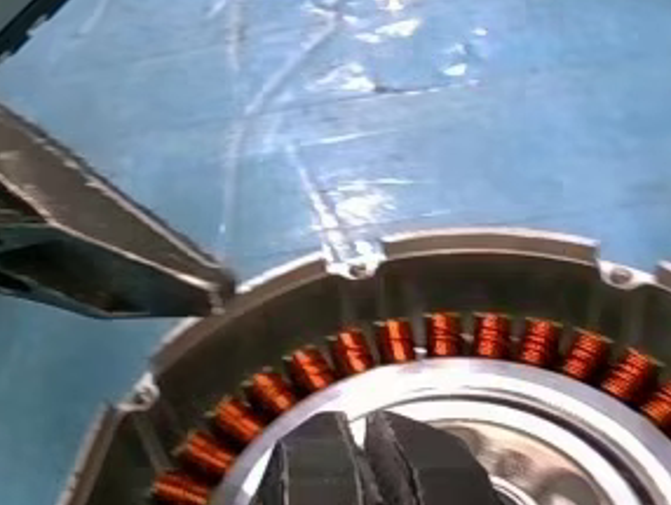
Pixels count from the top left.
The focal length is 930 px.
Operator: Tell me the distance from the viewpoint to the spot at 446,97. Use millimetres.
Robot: 211
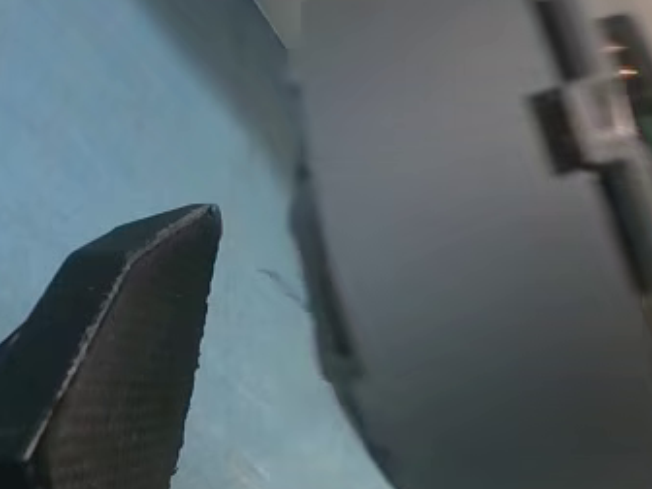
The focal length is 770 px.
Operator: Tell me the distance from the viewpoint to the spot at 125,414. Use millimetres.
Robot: 78
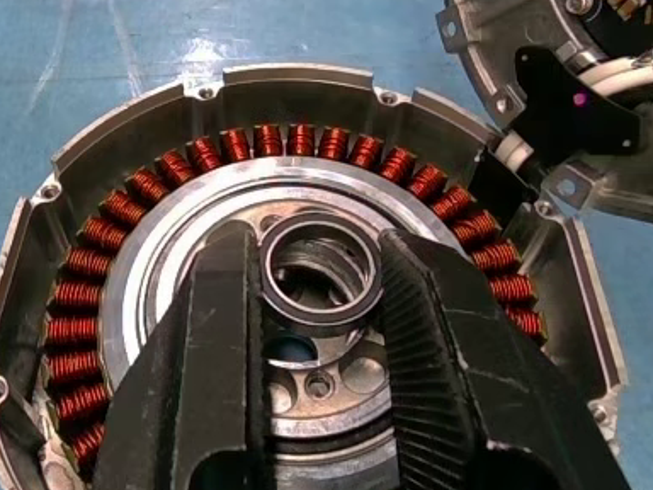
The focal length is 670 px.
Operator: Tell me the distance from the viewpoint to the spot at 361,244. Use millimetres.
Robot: 103
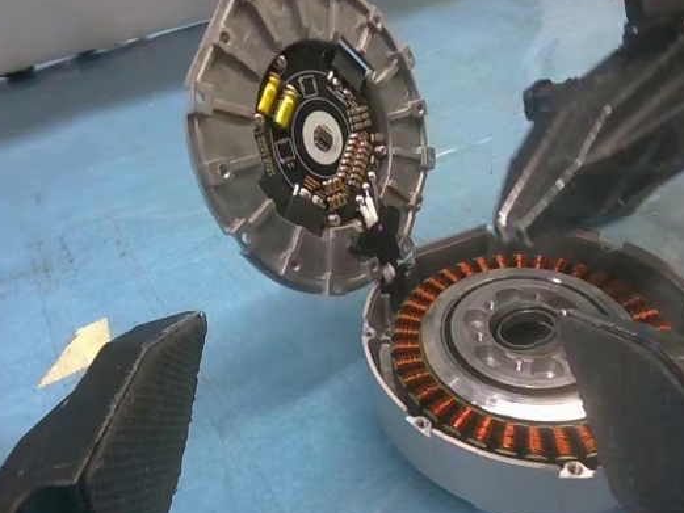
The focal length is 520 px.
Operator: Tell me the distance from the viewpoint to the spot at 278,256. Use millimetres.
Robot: 126
